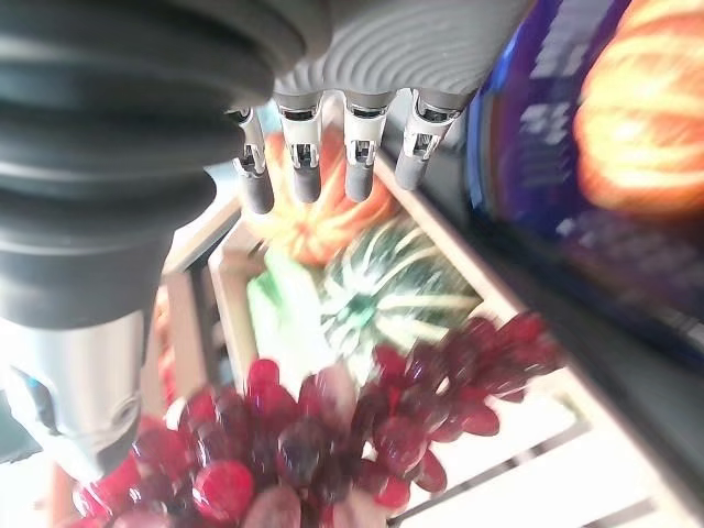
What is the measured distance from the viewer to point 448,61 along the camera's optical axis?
81mm

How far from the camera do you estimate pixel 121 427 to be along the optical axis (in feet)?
0.251

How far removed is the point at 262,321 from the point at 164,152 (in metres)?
0.566

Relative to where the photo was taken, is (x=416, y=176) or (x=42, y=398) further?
(x=416, y=176)

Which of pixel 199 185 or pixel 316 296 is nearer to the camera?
pixel 199 185

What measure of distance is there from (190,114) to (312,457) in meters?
0.121

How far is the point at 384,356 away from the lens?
0.621ft

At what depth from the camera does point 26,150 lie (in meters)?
0.040

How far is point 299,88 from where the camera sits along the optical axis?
83mm

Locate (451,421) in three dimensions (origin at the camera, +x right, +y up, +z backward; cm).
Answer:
(5.7, -6.9, -16.9)

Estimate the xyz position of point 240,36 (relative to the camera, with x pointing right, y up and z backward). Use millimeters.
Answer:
(-13, 35, -49)

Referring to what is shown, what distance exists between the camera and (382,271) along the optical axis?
1.367 ft

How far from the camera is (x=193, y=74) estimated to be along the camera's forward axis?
48mm

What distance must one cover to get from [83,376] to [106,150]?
4.2 centimetres

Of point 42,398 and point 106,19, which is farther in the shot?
point 42,398

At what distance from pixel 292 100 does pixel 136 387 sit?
11.8 cm

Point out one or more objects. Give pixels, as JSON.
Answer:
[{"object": "grapes", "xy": [363, 441]}]

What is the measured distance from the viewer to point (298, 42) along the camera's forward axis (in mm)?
59
